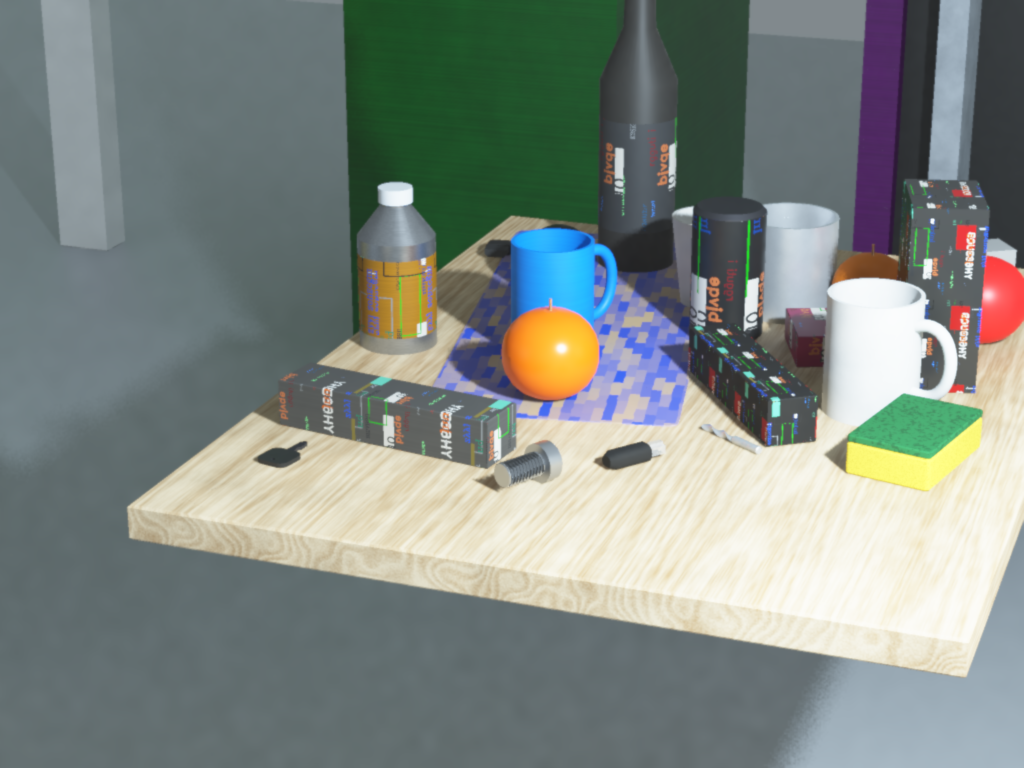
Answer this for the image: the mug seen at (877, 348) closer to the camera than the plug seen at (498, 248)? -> yep
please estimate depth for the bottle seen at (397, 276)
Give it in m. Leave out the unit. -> 1.88
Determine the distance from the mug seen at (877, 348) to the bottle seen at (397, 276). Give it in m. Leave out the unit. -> 0.43
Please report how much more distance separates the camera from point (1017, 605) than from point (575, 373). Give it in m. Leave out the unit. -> 1.17
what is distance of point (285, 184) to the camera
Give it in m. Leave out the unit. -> 4.93
